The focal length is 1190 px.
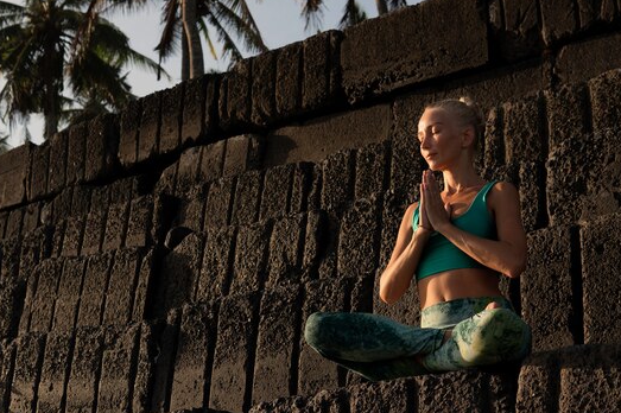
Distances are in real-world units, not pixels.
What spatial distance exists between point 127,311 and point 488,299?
281 cm

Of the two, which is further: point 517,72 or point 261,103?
point 261,103

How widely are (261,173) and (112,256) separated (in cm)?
90

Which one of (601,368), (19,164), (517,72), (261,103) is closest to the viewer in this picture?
(601,368)

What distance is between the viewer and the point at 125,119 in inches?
296

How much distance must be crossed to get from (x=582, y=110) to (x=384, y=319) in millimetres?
1592

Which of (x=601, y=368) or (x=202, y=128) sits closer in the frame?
(x=601, y=368)

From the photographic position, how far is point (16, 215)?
27.1 feet

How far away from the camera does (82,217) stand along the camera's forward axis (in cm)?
696

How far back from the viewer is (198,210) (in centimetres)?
625

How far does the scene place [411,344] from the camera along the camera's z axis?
3468mm

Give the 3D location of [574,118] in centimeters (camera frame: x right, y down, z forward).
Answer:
(104, -35, 469)

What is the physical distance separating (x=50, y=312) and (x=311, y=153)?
166cm

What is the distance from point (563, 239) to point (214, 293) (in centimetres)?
215

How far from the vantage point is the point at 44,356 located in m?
5.98

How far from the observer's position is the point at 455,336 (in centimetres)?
334

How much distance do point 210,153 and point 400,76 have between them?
4.66 ft

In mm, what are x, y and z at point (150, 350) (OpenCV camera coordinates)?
(-724, 651, 5371)

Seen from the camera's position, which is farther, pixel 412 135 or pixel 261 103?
pixel 261 103

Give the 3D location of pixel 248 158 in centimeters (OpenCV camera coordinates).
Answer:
(-35, -27, 666)

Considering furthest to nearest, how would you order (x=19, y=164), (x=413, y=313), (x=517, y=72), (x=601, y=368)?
1. (x=19, y=164)
2. (x=517, y=72)
3. (x=413, y=313)
4. (x=601, y=368)

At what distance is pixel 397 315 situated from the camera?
15.1ft

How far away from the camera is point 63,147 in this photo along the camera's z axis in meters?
7.97
